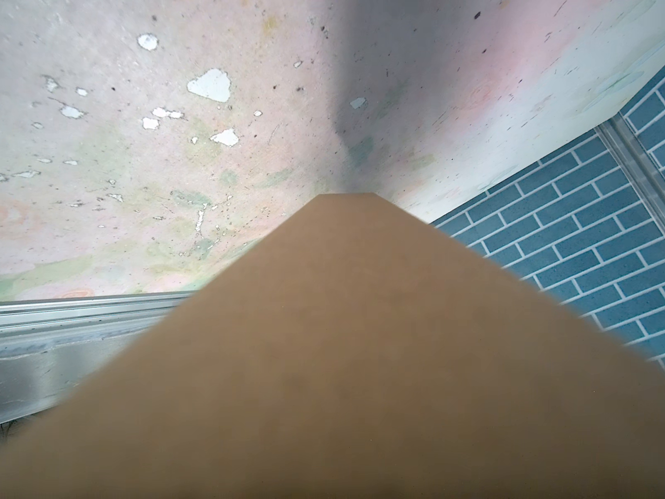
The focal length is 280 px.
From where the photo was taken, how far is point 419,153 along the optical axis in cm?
32.7

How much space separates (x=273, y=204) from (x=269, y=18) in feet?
0.531

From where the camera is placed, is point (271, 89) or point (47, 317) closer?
point (271, 89)

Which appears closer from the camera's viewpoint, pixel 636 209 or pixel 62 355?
pixel 62 355

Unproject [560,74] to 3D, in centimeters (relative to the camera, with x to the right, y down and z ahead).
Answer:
(24.7, -17.5, 31.0)

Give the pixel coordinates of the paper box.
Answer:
(341,345)

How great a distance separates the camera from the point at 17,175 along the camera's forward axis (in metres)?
0.148

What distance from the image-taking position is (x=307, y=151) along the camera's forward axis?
9.23 inches

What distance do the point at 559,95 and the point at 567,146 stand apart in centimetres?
40.8

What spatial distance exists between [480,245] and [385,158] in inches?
20.85

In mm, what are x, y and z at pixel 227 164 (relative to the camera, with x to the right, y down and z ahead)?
(-75, -55, 207)

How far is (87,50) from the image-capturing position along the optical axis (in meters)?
0.119

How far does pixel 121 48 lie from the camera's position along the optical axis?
4.85 inches

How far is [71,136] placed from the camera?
0.144 metres

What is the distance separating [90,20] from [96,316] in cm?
31.7

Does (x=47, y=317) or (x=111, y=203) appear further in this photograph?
(x=47, y=317)

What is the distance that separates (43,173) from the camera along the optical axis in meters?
0.154

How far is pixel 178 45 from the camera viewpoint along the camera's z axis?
131 mm
